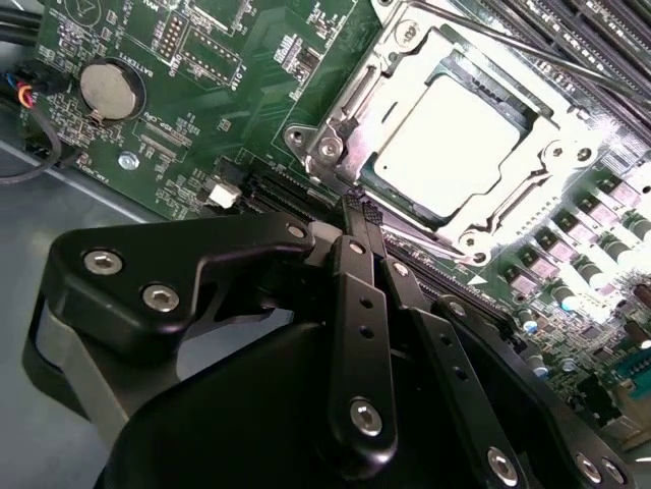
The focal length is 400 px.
what's the real distance the spot at pixel (204, 146) to the spot at pixel (164, 220)
[A] 2 centimetres [B] 4 centimetres [C] 13 centimetres [D] 7 centimetres
B
Tell me how far into the scene the cpu at pixel (448, 143) sits, measured from the camera.
[A] 15 centimetres [B] 35 centimetres [C] 54 centimetres [D] 22 centimetres
A
What's the distance to the spot at pixel (318, 54) from the camera position?
[A] 14 centimetres [B] 10 centimetres
A
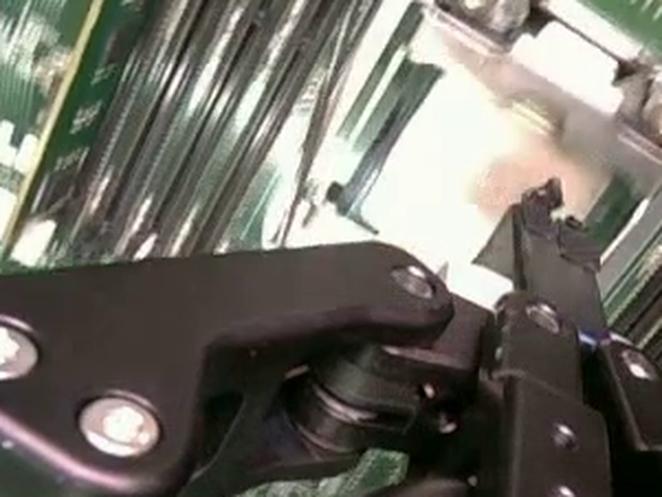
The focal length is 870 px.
what's the real distance the spot at pixel (324, 89) to the spot at pixel (236, 445)
[A] 5 centimetres [B] 10 centimetres
B
Tell me how far into the scene the spot at pixel (656, 429) sits, measured from the camera.
[A] 10 centimetres [B] 21 centimetres
A
What's the distance to the spot at pixel (449, 133) from the camera position?
[A] 2 centimetres [B] 9 centimetres [C] 18 centimetres [D] 4 centimetres
C
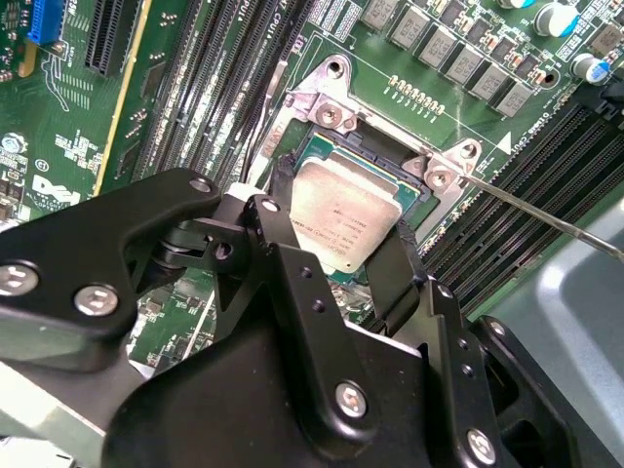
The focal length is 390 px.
what's the real distance the spot at pixel (533, 22) to the cpu at pixel (343, 207)
[A] 12 centimetres [B] 8 centimetres
B
Tell me how far into the scene the cpu at pixel (343, 207) sits, measured from the camera.
[A] 14 centimetres [B] 8 centimetres [C] 43 centimetres [D] 25 centimetres
A
What's the distance to the spot at pixel (364, 165) from the camera position?
[A] 3 centimetres [B] 6 centimetres [C] 14 centimetres
C
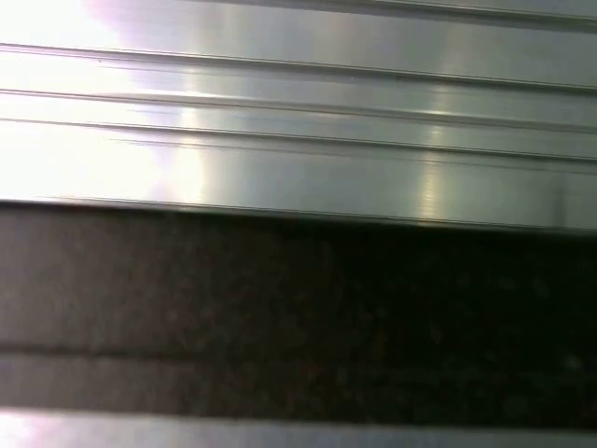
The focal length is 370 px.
what's the real distance the spot at pixel (394, 105) to the spot at pixel (232, 32)
[A] 9 centimetres [B] 5 centimetres
A
Tell me how far into the scene the spot at pixel (381, 55) sits, measured from the camera.
[A] 71 centimetres [B] 37 centimetres [C] 10 centimetres [D] 19 centimetres
D
What's the distance to the spot at pixel (353, 28) from the camera position?
[A] 50 centimetres [B] 19 centimetres [C] 31 centimetres [D] 82 centimetres
B
